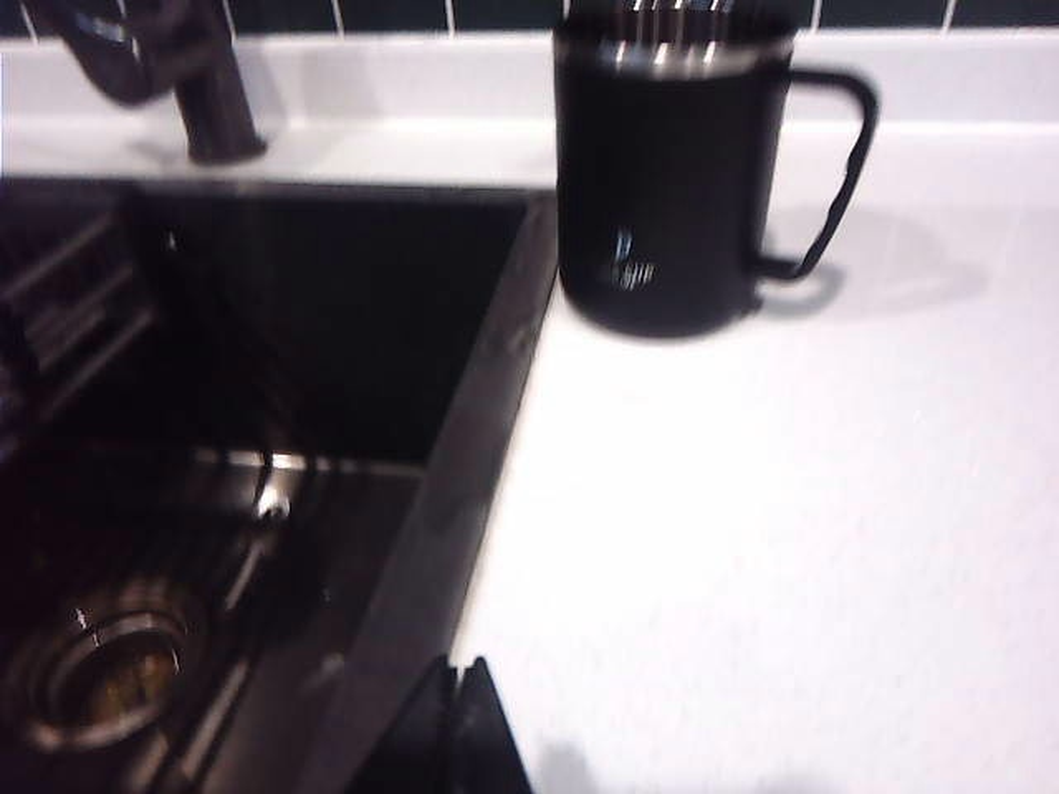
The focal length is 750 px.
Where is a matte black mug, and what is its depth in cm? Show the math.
Location: (670, 95)
Opposite edges: (557, 170), (863, 163)
Apparent size = √((863 − 557)² + (170 − 163)²) = 306 px
Actual size ≈ 10.5 cm
Depth = focal length × actual size / apparent size = 750 × 10.5 / 306 = 25.7 cm
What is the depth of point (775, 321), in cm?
31.0
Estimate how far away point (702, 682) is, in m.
0.185
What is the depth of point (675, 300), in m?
0.284
